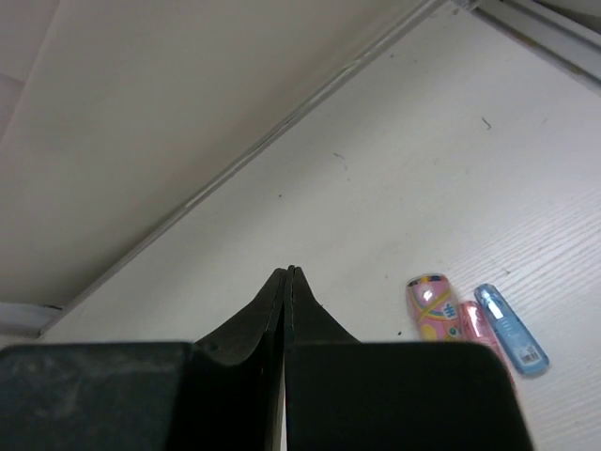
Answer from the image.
The spot at pixel (262, 316) — depth? [mm] -> roughly 94 mm
depth check: the spot at pixel (505, 202) beyond the spot at pixel (233, 204)? Write 1 for yes and 0 for no. -> 0
Distance from camera to the spot at pixel (150, 183) minus distance to the spot at pixel (509, 265): what is it? [mm] -> roughly 316 mm
